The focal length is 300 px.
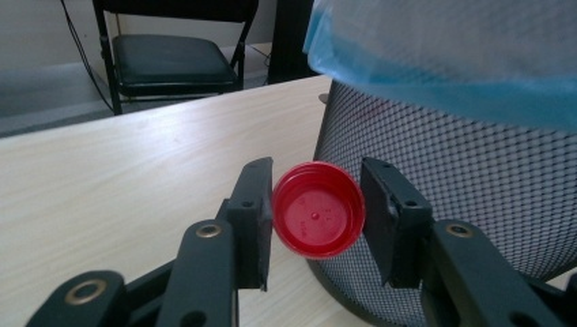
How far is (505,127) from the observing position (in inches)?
4.86

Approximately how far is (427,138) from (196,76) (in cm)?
99.1

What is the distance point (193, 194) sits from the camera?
1.006ft

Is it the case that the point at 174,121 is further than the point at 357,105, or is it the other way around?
the point at 174,121

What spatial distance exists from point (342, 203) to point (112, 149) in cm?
32.4

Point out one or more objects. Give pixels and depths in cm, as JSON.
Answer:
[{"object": "red cap", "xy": [317, 209], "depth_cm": 9.4}]

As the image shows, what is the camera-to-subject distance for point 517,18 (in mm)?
93

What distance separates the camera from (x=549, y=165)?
12.5cm

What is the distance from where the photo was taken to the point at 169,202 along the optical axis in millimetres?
293

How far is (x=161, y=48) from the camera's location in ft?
3.609

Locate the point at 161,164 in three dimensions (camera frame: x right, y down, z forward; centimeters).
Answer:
(-14.3, 0.0, 33.1)

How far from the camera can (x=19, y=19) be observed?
3.440 ft

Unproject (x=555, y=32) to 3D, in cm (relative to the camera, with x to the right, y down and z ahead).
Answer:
(8.1, -4.0, 8.9)

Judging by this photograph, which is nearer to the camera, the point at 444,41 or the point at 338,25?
the point at 444,41

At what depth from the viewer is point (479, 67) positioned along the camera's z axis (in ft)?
0.346

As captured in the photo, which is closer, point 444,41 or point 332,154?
point 444,41

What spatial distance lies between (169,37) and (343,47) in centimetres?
123.9

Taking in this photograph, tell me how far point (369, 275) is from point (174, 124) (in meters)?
0.305
